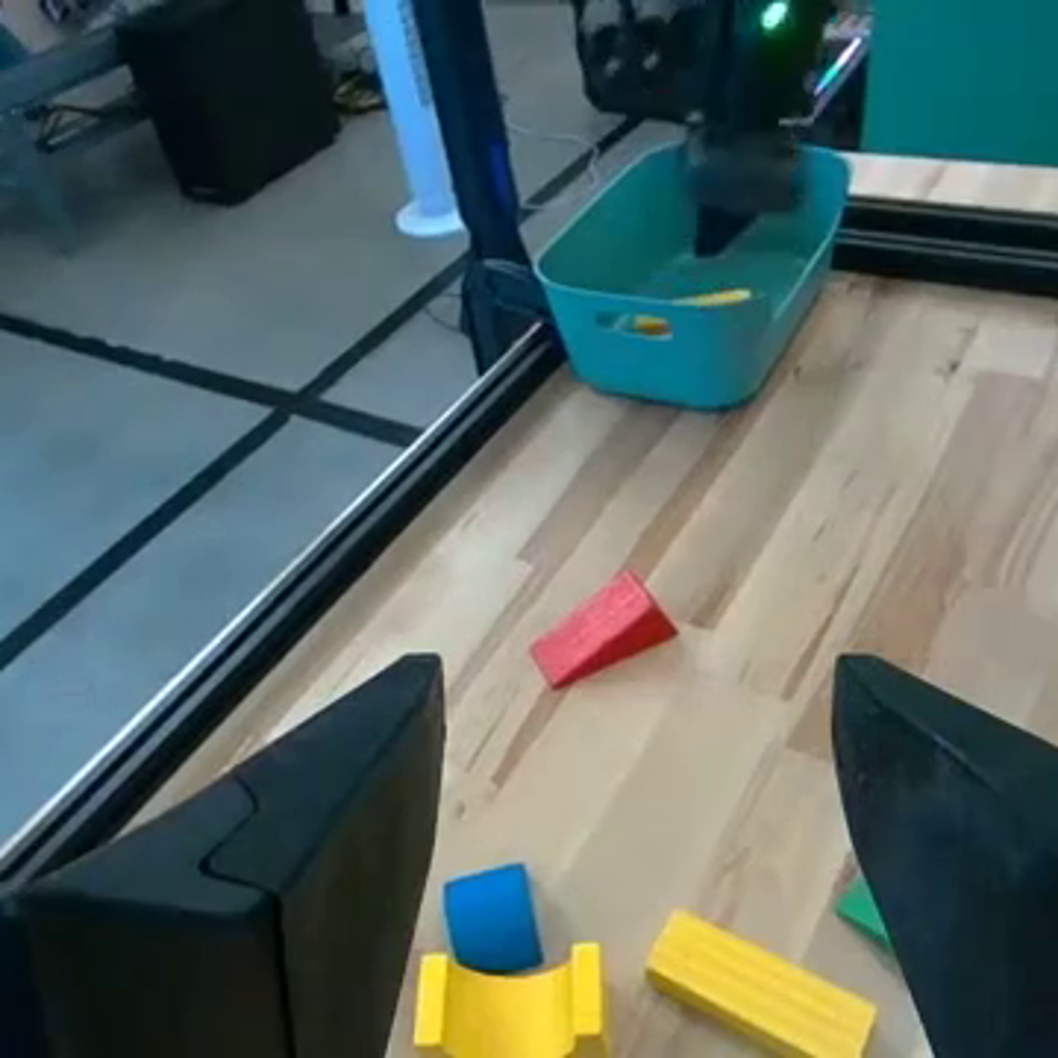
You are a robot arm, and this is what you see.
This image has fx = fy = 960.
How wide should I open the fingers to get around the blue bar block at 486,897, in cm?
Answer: 3.1cm
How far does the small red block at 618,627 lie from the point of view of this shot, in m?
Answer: 0.427m
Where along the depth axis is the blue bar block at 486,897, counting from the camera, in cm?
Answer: 34.0cm
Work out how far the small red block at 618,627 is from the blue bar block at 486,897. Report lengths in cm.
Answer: 13.5cm
